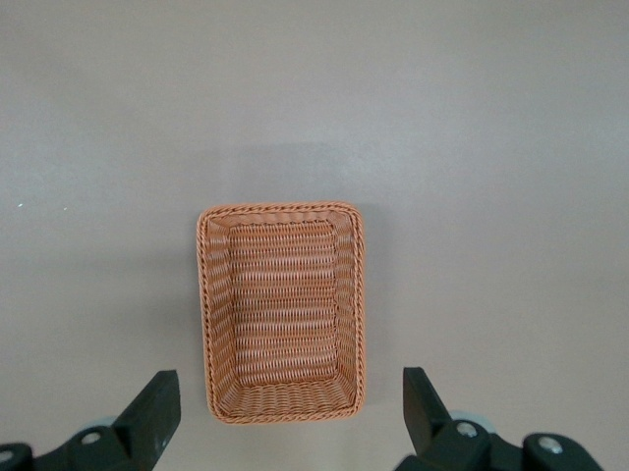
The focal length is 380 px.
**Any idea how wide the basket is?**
about 24.0 cm

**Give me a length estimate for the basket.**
about 34.1 cm

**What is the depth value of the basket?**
about 61.7 cm

